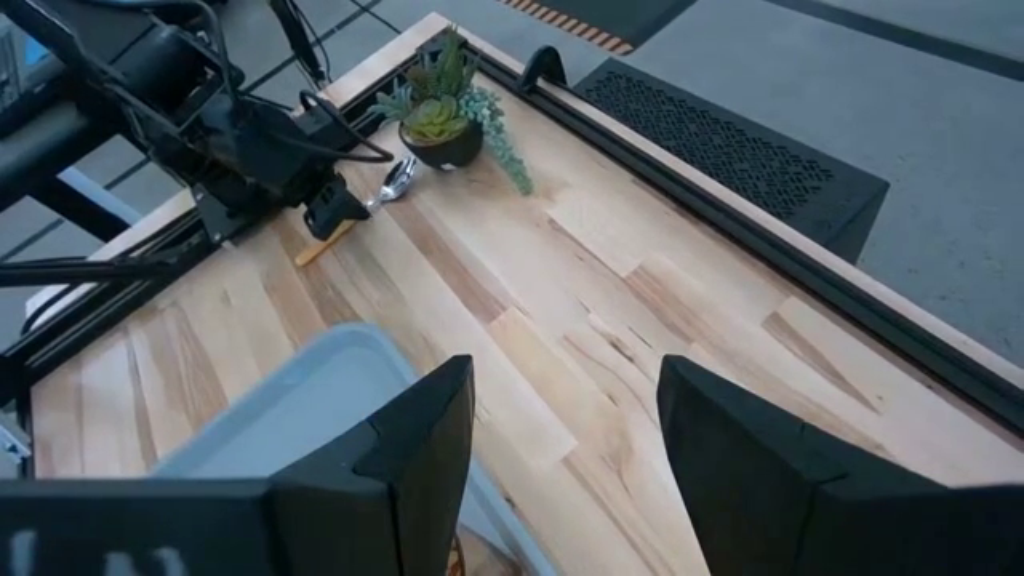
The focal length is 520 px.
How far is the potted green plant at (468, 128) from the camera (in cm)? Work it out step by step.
Real size ≈ 20.1 cm
Edge pixels: (411, 68), (528, 191)
Apparent size = √((528 - 411)² + (191 - 68)²) = 170 px
Depth = focal length · real size / apparent size = 520 · 20.1 / 170 = 61.5 cm
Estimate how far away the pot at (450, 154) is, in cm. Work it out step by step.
Real size ≈ 8.6 cm
Edge pixels: (410, 151), (482, 144)
Apparent size = √((482 - 410)² + (151 - 144)²) = 72 px
Depth = focal length · real size / apparent size = 520 · 8.6 / 72 = 62.1 cm
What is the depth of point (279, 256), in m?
0.662
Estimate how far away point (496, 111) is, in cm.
62.4
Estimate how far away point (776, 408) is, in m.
0.079
